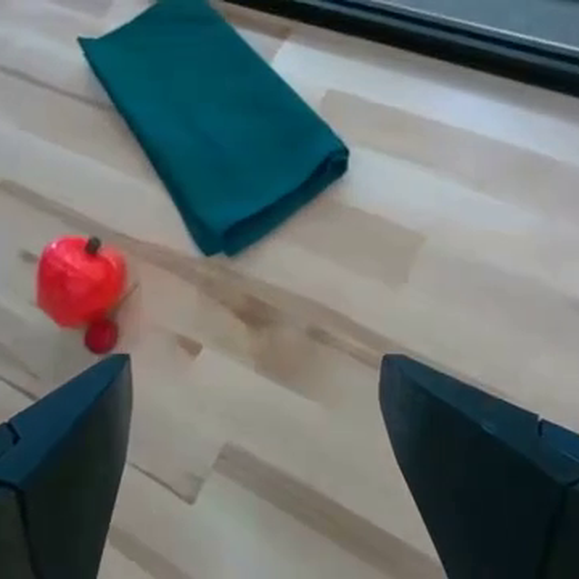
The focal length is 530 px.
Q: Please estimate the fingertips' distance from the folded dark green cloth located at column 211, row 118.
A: 32.4cm
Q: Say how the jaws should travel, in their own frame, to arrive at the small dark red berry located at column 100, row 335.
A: 9.1cm left, 9.3cm down, 21.5cm forward
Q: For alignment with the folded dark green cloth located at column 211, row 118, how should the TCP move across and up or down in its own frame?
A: 1.9cm left, 3.8cm up
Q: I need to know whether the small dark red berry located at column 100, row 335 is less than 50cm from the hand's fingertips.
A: yes
